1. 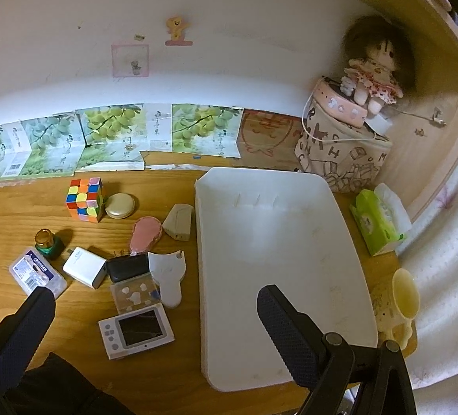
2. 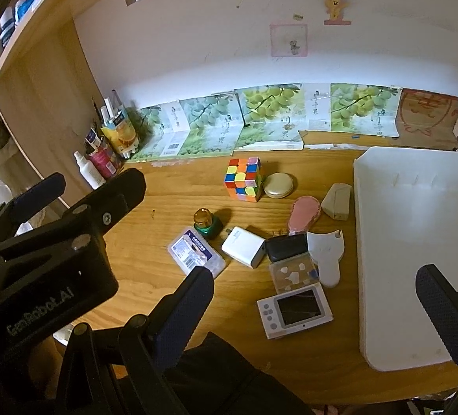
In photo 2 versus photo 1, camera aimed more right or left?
left

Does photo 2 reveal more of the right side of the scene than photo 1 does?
no

